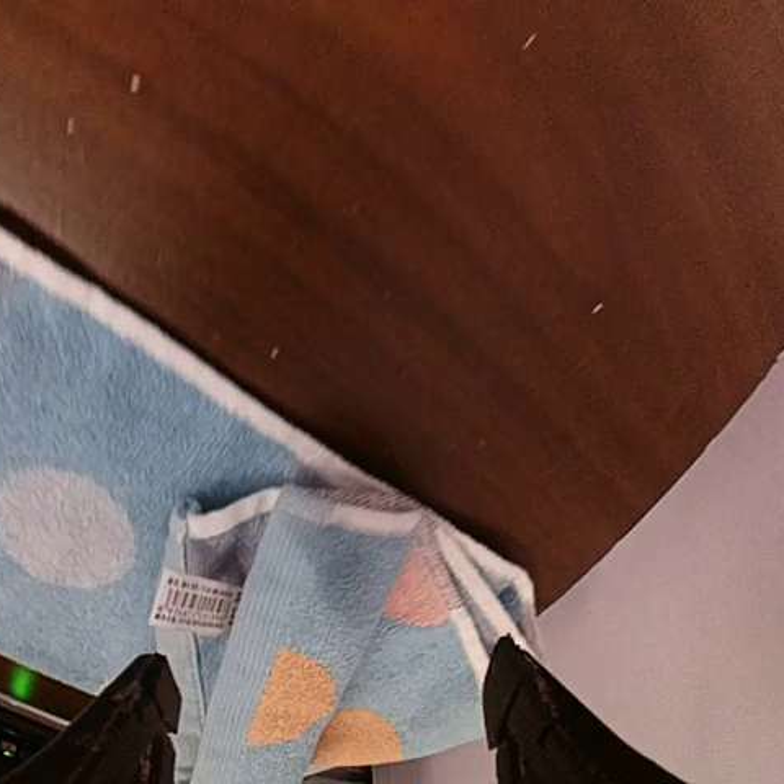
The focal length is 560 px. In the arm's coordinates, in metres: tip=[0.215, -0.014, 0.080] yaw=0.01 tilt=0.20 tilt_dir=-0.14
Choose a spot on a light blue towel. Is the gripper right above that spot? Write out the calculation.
Light blue towel: at (25, 458)
Spot straight below the gripper: (286, 502)
Offset right in the picture ≈ -0.071 m
Offset up in the picture ≈ 0.016 m
Picture right, in the arm's axes = (cos(yaw), sin(yaw)) = (cos(0.01), sin(0.01)) = (1.000, 0.010)
Picture up, in the arm's axes = (-sin(yaw), cos(yaw)) = (-0.010, 1.000)
Move = offset right × picture right + offset up × picture up = -0.071 × (1.000, 0.010) + 0.016 × (-0.010, 1.000) = (-0.071, 0.015) m
Target = tip + move = (0.215, -0.014) + (-0.071, 0.015) = (0.144, 0.001) m
Length of the move = √((-0.071)² + 0.015²) = 0.073 m
Lined up (within 0.02 m)? 0.073 ≥ 0.02, so no
